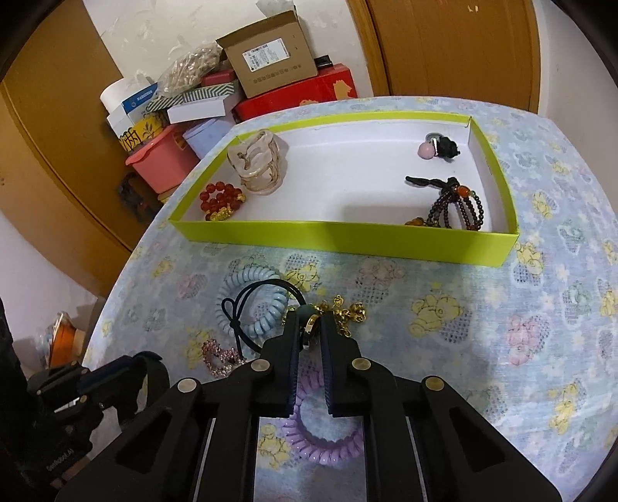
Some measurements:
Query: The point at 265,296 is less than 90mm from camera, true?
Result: no
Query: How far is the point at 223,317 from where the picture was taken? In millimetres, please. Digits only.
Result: 158
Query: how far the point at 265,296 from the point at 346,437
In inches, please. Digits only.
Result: 4.0
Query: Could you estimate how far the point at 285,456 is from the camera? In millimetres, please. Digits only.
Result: 95
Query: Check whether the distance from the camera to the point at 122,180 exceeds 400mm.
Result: yes
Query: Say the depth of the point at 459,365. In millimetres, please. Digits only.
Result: 96
